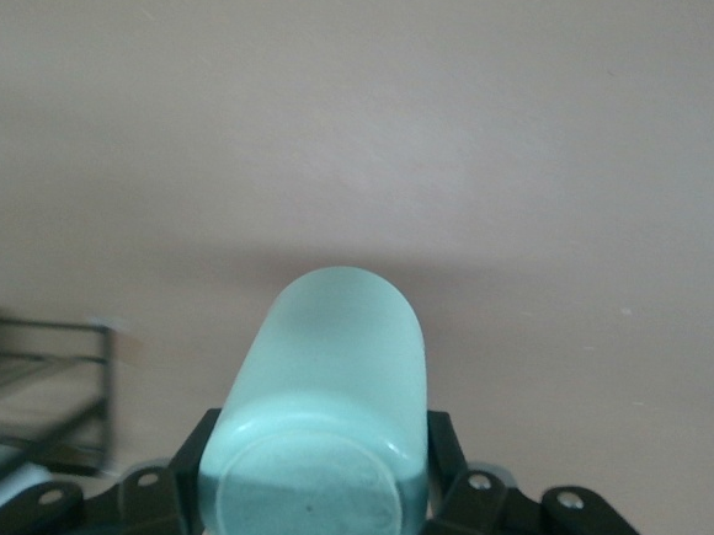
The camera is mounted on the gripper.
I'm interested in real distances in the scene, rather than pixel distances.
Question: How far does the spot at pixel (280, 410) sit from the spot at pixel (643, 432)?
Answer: 15.6 in

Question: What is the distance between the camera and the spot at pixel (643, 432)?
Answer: 15.4 in

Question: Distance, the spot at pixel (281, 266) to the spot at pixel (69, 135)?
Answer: 7.9 in

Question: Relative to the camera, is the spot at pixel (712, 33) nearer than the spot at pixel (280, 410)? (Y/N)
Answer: N

